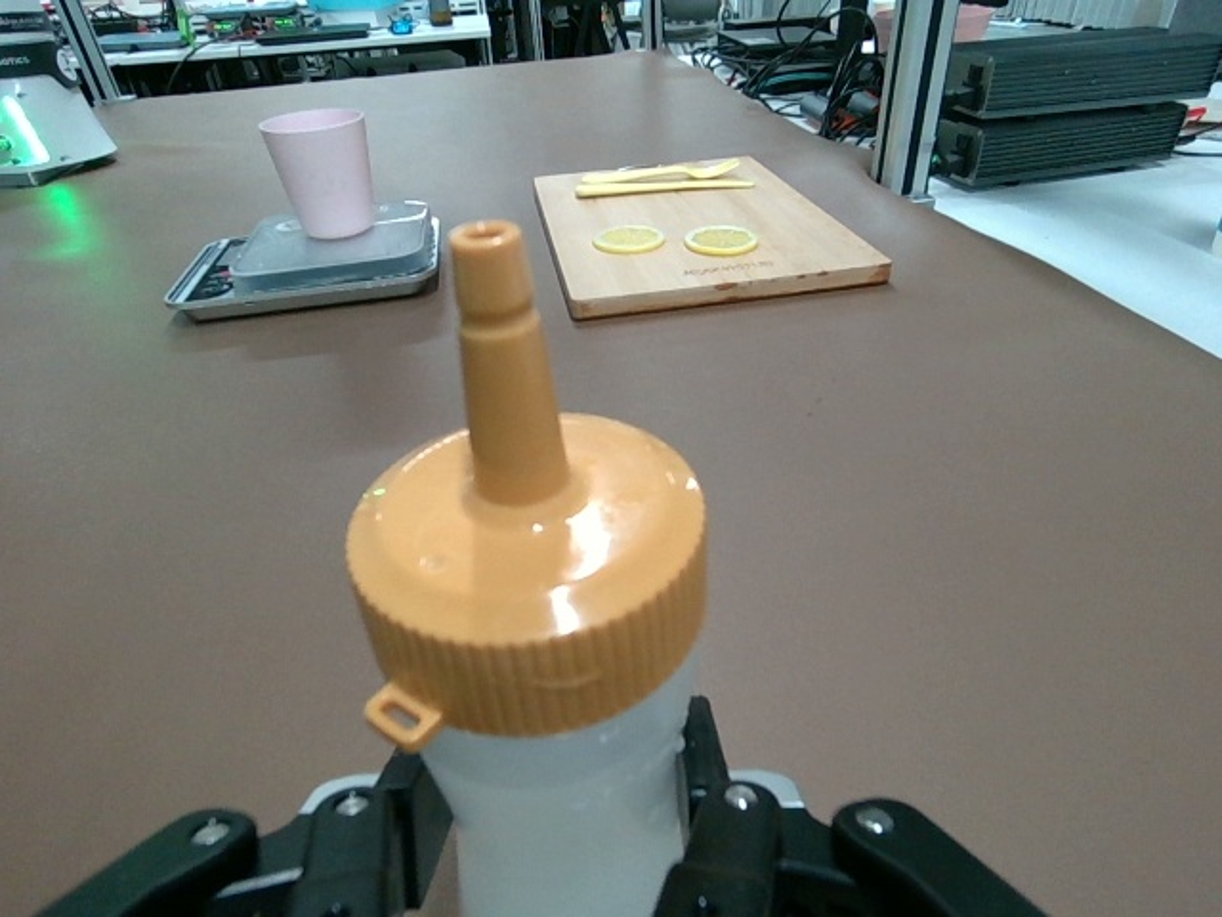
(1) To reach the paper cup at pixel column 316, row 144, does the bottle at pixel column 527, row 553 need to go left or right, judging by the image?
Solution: Left
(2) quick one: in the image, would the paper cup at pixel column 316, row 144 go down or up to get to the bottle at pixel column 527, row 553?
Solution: Down
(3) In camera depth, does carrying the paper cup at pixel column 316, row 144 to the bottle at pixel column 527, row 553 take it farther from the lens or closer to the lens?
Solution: Closer
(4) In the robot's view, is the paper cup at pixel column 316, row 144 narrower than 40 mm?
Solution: No
